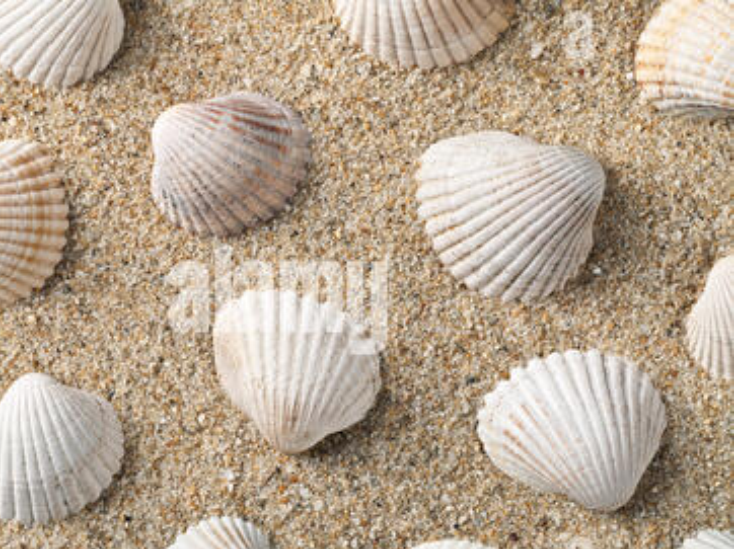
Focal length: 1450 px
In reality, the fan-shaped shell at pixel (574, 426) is 0.033 metres wide.
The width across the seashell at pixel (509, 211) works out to 0.033 metres.
